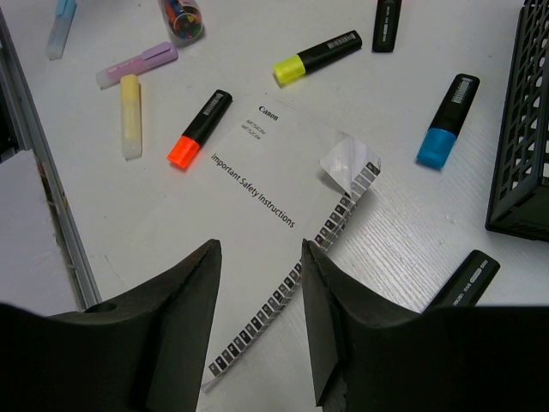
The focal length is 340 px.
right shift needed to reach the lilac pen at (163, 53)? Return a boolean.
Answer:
false
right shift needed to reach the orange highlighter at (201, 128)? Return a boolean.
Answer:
false
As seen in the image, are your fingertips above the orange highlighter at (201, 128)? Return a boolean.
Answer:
false
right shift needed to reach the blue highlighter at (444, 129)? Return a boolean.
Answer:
true
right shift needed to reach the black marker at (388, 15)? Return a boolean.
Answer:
true
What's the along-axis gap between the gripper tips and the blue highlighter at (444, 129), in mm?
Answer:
181 mm
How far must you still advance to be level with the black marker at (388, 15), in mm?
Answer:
335 mm
